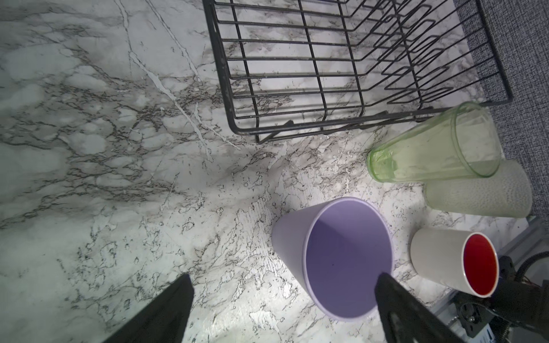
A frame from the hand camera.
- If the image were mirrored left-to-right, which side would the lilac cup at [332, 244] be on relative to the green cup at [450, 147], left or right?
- Right
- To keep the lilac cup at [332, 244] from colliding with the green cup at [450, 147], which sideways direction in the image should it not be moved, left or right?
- Right
